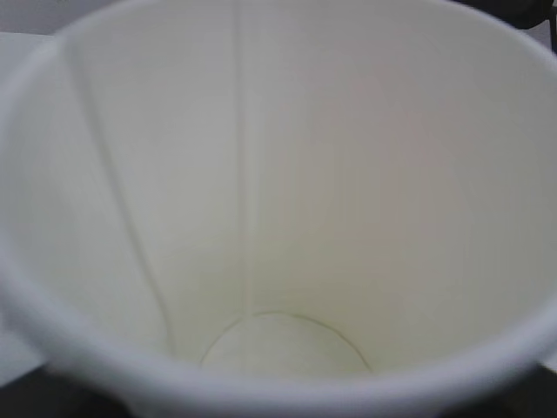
Prompt: please estimate depth for the surface at (16, 360)
Report lengths in cm.
Response: It's roughly 19.4 cm from the lens.

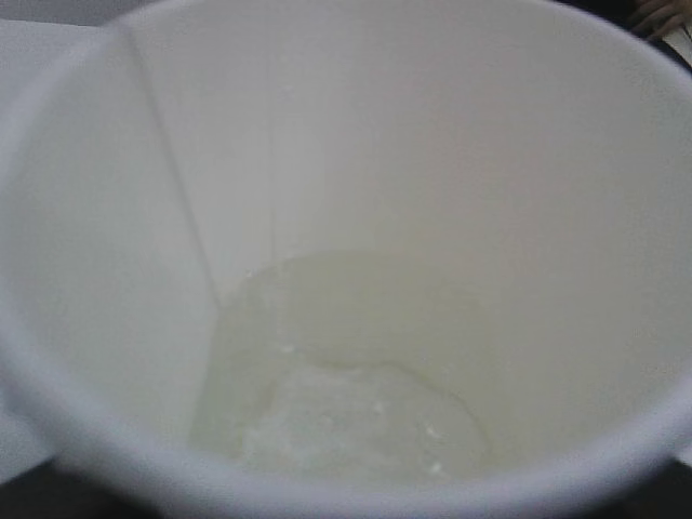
Prompt: please estimate depth for the surface at (24, 453)
Report lengths in cm.
Response: It's roughly 19.7 cm from the lens.

